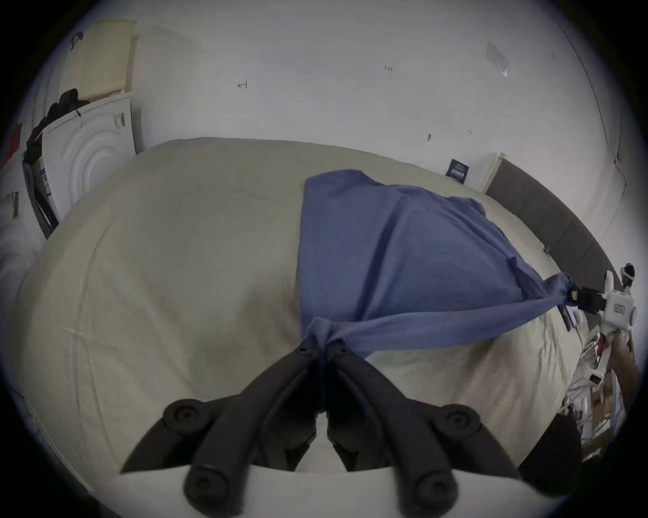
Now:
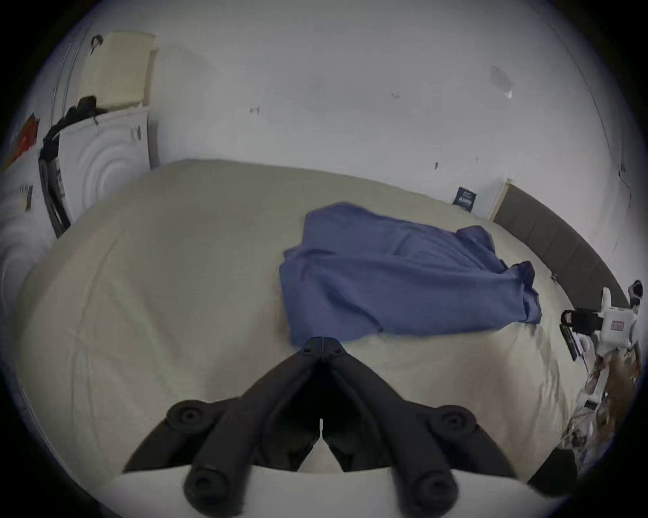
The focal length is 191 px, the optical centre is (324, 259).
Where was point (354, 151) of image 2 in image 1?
[346, 123]
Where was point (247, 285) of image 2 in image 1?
[253, 252]
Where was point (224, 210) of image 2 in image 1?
[220, 183]
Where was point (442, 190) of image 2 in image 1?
[435, 162]
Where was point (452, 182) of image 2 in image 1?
[445, 155]
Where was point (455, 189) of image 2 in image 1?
[448, 161]
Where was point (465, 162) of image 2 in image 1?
[458, 135]
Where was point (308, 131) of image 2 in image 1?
[298, 104]
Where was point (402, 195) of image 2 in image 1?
[396, 166]
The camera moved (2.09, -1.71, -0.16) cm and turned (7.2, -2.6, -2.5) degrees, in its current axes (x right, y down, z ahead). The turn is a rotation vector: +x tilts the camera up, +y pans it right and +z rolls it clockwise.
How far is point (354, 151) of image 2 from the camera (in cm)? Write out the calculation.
Match in image 1: (346, 123)
Lens distortion: too large to triangulate
Depth by eye ≈ 83.7 cm
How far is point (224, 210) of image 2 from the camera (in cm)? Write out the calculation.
Match in image 1: (220, 183)
Lens distortion: too large to triangulate
Depth by eye ≈ 37.2 cm
